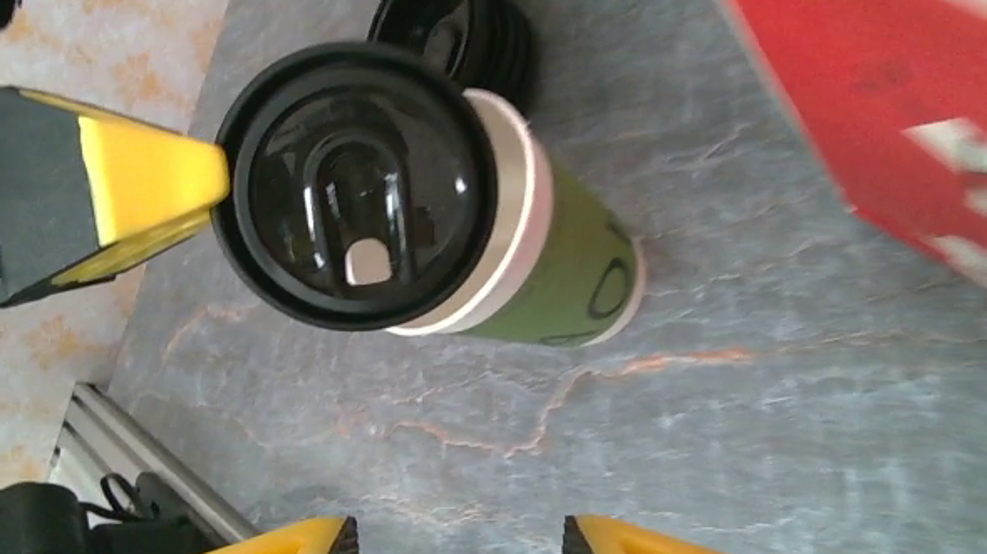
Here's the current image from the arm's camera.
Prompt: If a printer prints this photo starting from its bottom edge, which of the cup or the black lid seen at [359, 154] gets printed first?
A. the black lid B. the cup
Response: B

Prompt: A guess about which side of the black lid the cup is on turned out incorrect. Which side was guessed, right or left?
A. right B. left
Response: B

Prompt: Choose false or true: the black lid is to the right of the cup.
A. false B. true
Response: A

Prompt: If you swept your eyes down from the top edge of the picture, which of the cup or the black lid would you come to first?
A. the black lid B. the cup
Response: A

